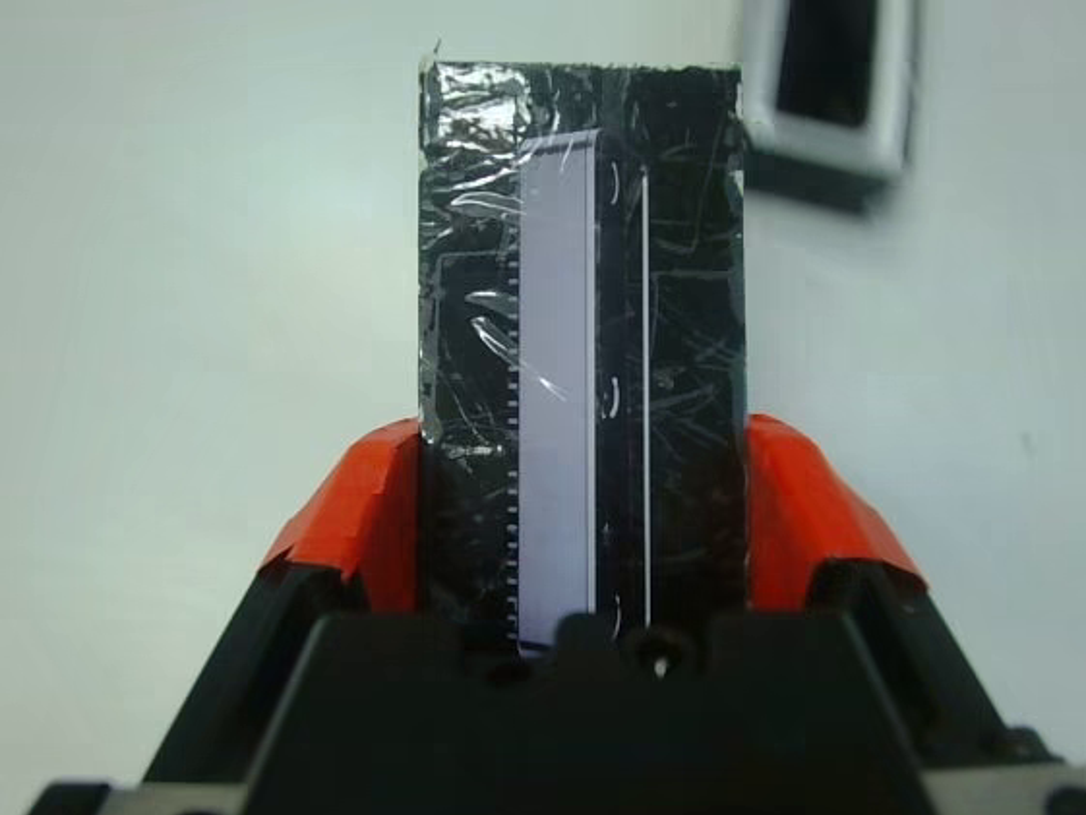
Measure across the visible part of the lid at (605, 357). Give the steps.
Physical span ≈ 6.2 cm
Edge pixels: (421, 357), (744, 357)
Apparent span = 744 - 421 = 323 px
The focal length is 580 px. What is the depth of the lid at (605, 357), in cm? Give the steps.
Distance from the camera = focal length * physical span / apparent span = 580 * 6.2 / 323 = 11.1 cm
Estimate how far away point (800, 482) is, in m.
0.096
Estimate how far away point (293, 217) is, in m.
0.165
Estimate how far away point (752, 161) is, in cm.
16.4
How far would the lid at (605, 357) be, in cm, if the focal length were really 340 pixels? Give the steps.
Distance from the camera = focal length * physical span / apparent span = 340 * 6.2 / 323 = 6.5 cm
